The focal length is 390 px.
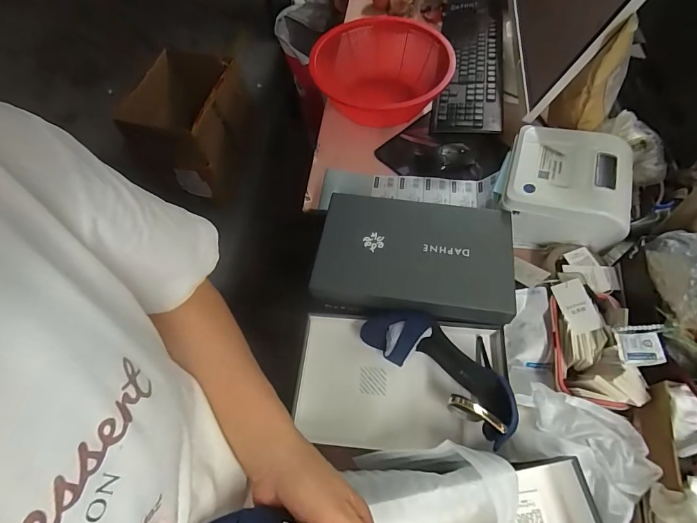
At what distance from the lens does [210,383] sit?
339 mm

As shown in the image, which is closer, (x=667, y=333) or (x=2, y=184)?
(x=2, y=184)

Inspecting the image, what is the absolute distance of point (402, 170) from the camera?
0.774m

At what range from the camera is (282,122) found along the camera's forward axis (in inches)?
58.17

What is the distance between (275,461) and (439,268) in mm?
361

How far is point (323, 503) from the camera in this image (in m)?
0.300

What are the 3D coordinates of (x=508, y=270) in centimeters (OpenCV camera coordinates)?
(23.7, 1.1, 56.3)

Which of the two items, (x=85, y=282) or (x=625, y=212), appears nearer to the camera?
(x=85, y=282)

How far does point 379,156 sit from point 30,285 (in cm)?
68.4

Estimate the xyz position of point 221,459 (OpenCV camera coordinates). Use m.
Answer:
(-0.102, 0.159, 0.331)

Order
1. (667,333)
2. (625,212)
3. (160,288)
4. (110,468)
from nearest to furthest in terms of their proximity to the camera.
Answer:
(110,468) < (160,288) < (667,333) < (625,212)

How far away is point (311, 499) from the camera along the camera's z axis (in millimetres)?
301

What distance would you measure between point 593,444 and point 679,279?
23.8 centimetres

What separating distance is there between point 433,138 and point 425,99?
112 mm

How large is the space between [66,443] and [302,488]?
0.560ft

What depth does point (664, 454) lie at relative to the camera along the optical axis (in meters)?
0.436

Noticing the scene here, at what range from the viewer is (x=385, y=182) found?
30.22 inches

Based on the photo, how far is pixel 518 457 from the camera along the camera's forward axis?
0.498m

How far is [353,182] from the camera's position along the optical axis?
0.757 meters

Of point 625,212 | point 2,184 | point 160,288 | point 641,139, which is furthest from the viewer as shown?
point 641,139

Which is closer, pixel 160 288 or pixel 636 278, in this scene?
pixel 160 288

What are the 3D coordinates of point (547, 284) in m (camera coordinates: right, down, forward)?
(0.311, 0.033, 0.594)

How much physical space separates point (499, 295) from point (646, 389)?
0.674 ft
